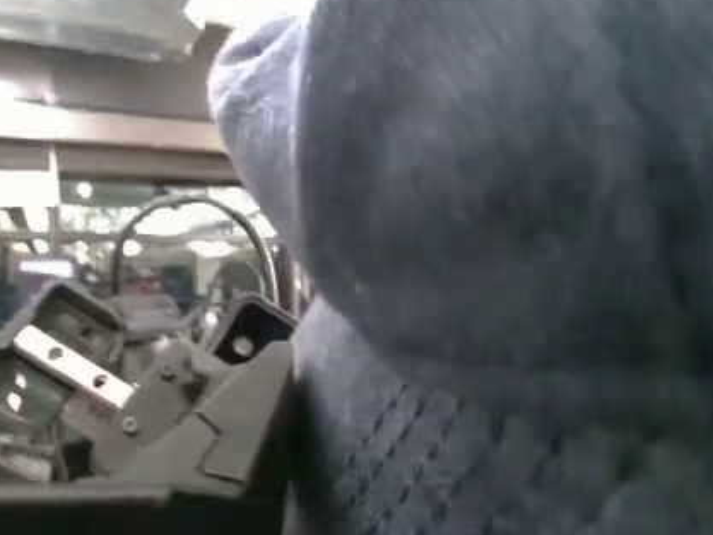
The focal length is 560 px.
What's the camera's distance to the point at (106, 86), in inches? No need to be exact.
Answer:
119 in or so.
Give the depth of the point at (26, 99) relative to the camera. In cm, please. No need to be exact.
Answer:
Approximately 285 cm.
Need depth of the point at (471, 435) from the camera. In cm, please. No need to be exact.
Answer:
The depth is 6 cm.
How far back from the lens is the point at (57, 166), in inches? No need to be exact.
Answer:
I'd say 119 in.
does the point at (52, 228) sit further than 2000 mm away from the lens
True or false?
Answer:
True
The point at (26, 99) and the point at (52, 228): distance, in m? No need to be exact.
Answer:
Roughly 0.74 m in a straight line.
